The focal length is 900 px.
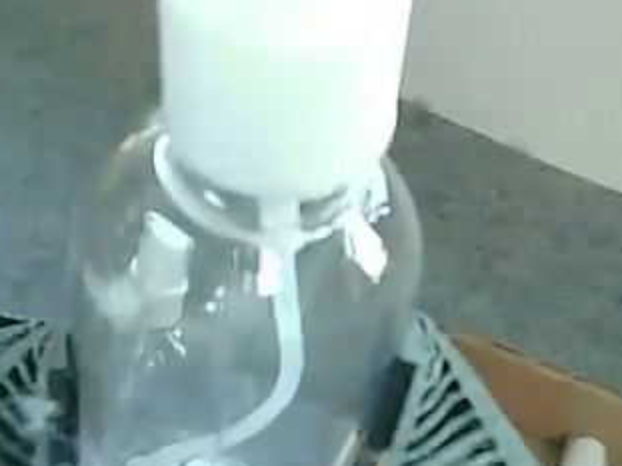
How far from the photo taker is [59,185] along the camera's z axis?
0.473 m

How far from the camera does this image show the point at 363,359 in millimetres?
115

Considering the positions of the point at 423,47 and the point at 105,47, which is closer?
the point at 423,47

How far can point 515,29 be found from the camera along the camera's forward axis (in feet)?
1.577

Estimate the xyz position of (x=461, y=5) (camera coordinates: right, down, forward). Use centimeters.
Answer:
(8.2, -12.5, 49.1)

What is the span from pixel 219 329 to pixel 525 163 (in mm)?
428

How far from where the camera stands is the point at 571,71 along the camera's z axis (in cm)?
47.7

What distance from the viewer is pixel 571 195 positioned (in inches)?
19.59

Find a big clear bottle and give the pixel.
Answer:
[237, 275]

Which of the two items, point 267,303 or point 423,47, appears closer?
point 267,303

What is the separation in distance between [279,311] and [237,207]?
0.57 inches

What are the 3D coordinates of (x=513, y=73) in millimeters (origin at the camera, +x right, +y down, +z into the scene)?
(110, -88, 496)

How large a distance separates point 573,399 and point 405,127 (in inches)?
8.17

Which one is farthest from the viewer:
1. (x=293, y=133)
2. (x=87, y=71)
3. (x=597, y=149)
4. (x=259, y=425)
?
(x=87, y=71)

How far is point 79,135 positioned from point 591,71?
0.278m

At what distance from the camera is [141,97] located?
527mm

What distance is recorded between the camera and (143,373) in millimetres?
113

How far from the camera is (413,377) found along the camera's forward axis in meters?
0.115
